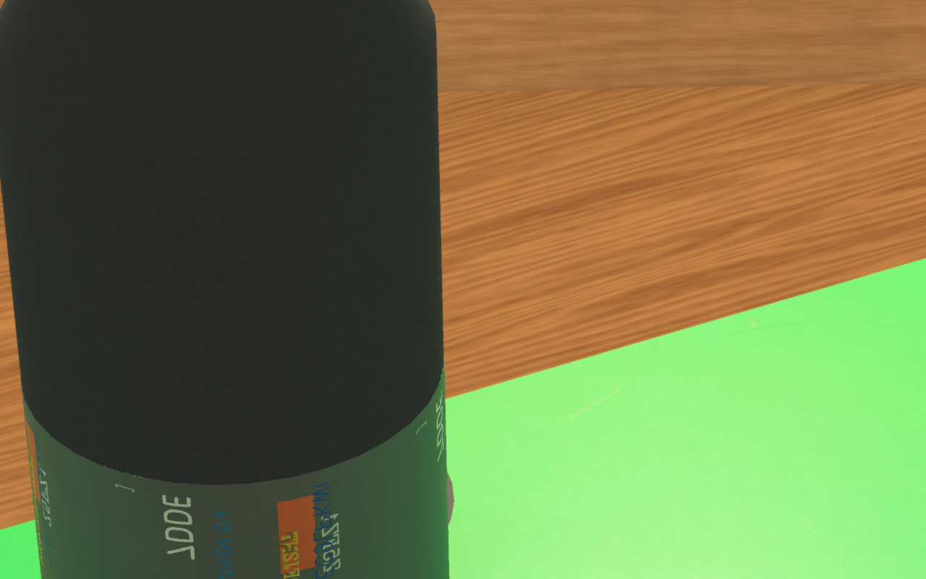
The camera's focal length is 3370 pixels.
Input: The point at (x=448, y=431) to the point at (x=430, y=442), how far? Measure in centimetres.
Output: Approximately 25.8 cm
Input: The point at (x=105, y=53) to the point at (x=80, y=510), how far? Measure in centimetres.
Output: Approximately 10.6 cm
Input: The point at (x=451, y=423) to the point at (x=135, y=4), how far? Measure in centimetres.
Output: Approximately 34.8 cm
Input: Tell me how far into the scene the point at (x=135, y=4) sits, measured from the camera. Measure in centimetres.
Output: Approximately 62.4 cm
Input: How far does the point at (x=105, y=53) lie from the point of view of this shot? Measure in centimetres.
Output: Approximately 62.6 cm
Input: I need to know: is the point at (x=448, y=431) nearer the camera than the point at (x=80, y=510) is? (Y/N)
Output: N
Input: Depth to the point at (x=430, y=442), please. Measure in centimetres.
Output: Approximately 69.4 cm
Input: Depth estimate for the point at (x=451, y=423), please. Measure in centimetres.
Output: Approximately 95.5 cm
